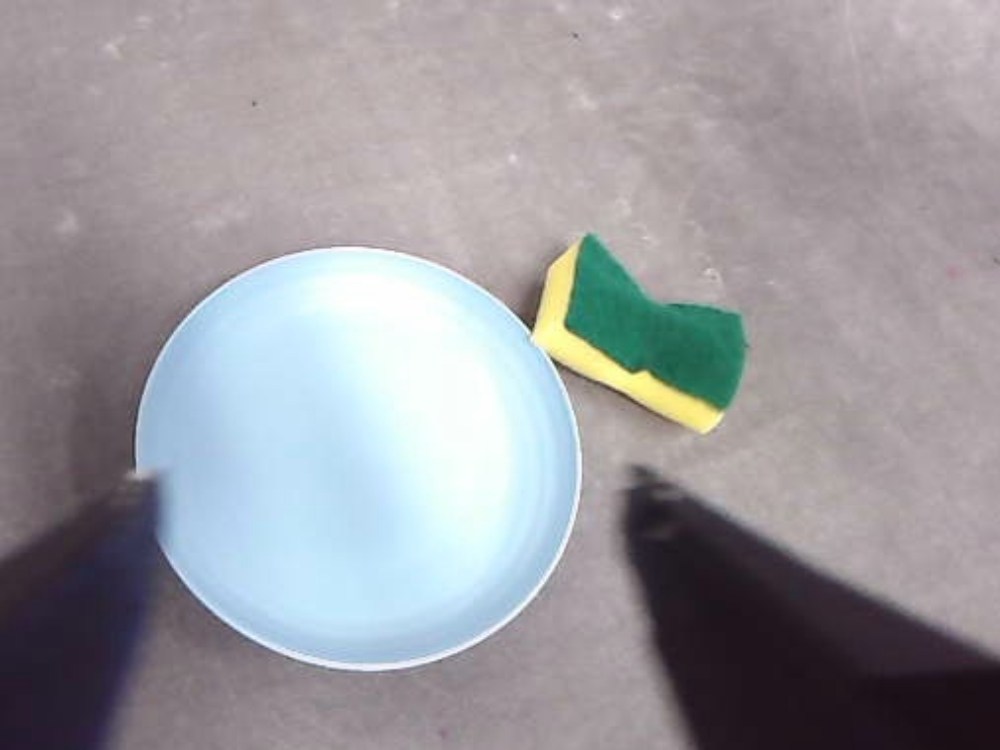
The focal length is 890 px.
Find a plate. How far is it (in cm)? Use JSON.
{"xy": [359, 425], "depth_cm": 42.7}
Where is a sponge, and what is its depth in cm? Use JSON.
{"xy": [675, 356], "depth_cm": 43.1}
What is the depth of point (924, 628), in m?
0.09
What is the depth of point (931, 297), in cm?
53.1
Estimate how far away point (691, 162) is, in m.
0.56
